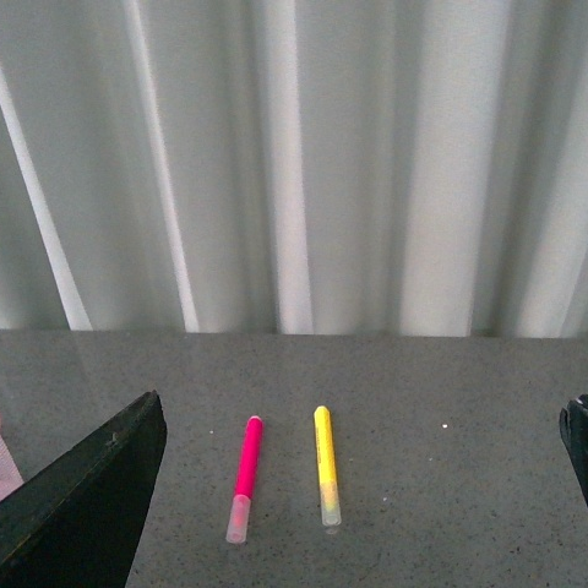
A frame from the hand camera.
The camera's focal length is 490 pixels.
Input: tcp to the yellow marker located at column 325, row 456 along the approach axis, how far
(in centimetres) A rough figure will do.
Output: Approximately 24 cm.
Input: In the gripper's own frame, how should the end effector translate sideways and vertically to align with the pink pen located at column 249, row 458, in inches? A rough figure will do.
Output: The gripper should go 3 in left and 11 in down.
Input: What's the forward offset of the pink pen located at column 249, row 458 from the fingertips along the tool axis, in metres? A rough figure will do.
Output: That'd be 0.24 m.
